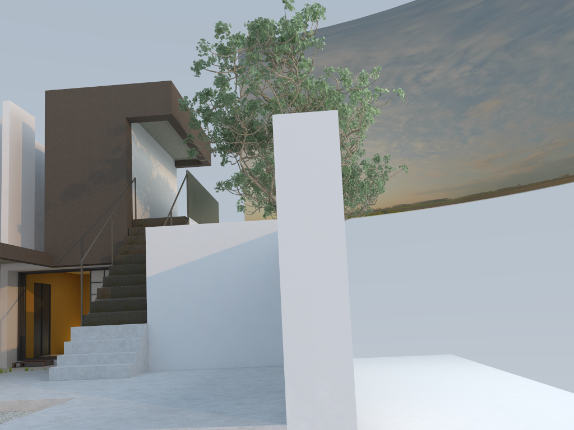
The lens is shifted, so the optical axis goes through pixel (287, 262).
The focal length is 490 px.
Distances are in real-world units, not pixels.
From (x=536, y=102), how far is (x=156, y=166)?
1368 centimetres

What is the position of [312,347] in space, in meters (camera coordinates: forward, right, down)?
(3.48, 0.18, 0.61)

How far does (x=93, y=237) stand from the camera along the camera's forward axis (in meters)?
10.1

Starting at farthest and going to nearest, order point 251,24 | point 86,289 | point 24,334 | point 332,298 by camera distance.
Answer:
point 86,289 > point 24,334 > point 251,24 > point 332,298

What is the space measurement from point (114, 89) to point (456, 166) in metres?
13.7

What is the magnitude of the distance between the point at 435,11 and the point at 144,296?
1819cm

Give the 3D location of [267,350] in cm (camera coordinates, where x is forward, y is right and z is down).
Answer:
(750, -30, 135)

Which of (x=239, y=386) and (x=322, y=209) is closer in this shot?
(x=322, y=209)

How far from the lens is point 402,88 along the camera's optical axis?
20.8m

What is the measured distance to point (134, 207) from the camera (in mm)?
10520

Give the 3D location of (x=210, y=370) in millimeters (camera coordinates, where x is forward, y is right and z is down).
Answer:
(7296, -1128, 1604)

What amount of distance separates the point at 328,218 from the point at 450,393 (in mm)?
6280

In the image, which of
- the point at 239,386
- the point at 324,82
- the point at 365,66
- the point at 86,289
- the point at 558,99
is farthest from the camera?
the point at 365,66

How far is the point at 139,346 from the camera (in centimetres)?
728

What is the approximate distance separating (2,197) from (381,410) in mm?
8953

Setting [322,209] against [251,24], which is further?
[251,24]

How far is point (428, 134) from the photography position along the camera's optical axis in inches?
791

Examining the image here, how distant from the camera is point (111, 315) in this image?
791 centimetres

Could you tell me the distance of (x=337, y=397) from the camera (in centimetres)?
344

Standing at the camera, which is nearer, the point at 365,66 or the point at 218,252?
the point at 218,252

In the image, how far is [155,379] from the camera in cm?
644

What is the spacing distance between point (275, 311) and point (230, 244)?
125 cm

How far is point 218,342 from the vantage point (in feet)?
24.8
